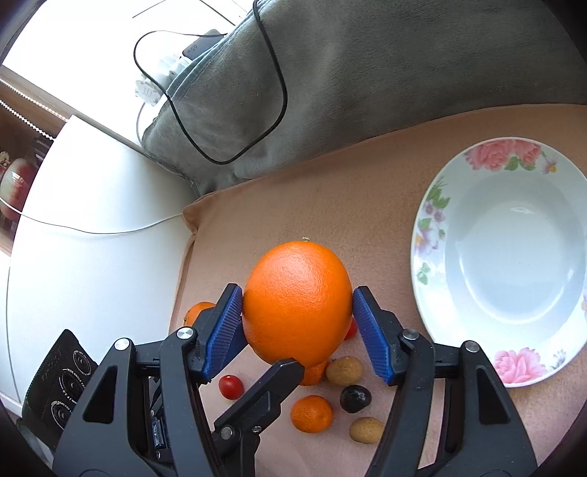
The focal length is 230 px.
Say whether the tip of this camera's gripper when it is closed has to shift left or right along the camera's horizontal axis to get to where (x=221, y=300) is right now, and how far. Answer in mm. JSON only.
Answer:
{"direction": "left", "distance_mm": 35}

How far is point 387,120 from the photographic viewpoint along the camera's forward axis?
0.189 metres

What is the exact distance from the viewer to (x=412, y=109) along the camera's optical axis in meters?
0.168

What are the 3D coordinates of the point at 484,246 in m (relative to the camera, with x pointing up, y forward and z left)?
(-0.011, 0.125, -0.142)

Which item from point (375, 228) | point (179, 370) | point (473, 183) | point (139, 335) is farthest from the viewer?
point (139, 335)

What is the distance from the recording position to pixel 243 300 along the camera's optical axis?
11.3 centimetres

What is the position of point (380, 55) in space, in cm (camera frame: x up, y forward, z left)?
(13.4, 12.4, -6.6)

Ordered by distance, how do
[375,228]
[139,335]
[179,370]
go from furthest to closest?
[139,335] > [375,228] > [179,370]

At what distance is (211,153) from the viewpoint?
0.305m

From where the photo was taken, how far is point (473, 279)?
0.123 m

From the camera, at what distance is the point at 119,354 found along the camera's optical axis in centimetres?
5.3

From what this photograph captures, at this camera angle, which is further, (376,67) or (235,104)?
(235,104)

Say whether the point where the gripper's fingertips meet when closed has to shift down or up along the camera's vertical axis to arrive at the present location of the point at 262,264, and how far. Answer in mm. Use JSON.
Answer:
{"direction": "up", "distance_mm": 20}

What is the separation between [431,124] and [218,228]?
360 mm

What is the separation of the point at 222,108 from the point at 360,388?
0.977 feet

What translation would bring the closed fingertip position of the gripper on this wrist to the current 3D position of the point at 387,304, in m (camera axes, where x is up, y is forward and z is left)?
(-0.023, 0.038, -0.075)

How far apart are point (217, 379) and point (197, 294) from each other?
0.523 ft

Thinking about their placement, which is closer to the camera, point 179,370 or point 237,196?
point 179,370

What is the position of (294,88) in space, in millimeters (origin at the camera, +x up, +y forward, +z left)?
(135, 182, 1)

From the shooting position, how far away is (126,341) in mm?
61

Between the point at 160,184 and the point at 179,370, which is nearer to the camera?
the point at 179,370

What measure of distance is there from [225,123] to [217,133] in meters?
0.026

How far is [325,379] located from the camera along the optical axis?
0.171 meters

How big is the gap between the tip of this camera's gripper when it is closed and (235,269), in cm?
20.7

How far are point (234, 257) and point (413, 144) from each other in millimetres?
278

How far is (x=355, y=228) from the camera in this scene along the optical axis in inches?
8.49

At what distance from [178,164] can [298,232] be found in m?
0.278
